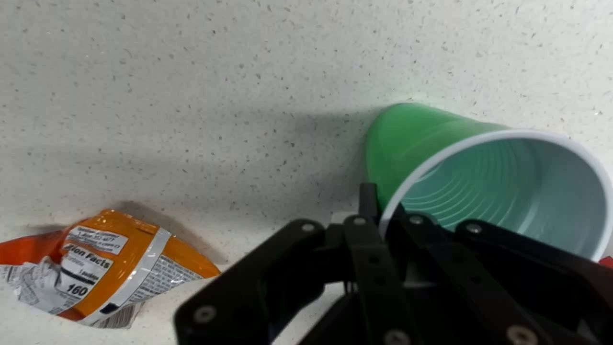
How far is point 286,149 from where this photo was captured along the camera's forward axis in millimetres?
247

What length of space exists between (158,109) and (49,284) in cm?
12.4

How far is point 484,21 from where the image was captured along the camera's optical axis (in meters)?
0.215

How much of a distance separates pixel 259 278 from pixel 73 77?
21.3cm

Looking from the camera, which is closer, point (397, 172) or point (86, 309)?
point (397, 172)

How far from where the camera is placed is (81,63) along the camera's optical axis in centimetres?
22.6

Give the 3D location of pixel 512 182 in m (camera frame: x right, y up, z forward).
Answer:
(0.108, -0.005, 0.187)

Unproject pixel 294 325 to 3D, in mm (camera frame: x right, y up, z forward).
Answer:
(-5, -49, 112)

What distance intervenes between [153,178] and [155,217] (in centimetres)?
3.4

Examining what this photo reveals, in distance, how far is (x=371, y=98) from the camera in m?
0.233

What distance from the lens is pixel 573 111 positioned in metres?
0.236

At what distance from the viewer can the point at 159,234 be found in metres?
0.244

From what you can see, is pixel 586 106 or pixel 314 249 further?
pixel 586 106

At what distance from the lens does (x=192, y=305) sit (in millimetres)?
89

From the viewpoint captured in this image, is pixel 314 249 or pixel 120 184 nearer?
pixel 314 249

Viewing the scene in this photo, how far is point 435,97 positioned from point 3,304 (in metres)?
0.394

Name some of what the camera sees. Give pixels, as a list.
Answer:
- green cup [406, 138]

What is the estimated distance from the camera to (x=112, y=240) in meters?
0.228
